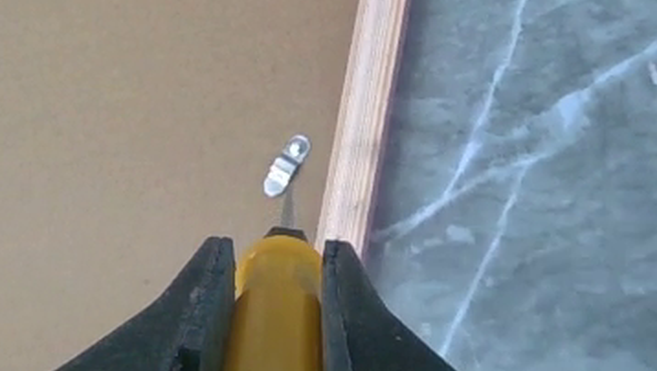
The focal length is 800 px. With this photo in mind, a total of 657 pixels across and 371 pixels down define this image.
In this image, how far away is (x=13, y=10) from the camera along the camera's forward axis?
308mm

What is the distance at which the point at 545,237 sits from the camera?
26.8 centimetres

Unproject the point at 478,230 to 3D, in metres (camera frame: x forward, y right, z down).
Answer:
(0.271, 0.050, 0.015)

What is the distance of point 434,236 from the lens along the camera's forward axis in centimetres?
27.4

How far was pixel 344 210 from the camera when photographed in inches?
10.55

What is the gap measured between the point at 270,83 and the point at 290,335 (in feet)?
0.61

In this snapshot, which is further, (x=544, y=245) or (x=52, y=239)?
(x=52, y=239)

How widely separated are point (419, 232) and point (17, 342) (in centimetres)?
15.3

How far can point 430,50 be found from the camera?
0.28 metres

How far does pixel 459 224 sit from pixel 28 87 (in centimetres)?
17.1

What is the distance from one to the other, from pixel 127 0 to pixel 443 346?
0.565 ft

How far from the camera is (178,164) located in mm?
290

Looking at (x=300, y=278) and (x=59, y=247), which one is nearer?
(x=300, y=278)

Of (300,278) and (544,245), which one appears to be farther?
(544,245)

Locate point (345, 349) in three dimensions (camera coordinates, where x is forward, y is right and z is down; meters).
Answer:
(0.092, 0.002, 0.019)

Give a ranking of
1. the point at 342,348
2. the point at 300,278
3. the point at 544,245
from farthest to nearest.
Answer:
the point at 544,245
the point at 300,278
the point at 342,348

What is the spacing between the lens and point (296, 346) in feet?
0.36

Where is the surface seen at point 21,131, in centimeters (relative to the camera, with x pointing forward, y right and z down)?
(30.2, -11.8, -2.1)

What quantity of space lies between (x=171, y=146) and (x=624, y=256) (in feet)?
0.53

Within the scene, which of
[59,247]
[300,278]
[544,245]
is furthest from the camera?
[59,247]

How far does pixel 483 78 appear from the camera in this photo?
0.907ft

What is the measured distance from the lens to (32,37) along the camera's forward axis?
1.001ft

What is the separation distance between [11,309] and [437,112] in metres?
0.17
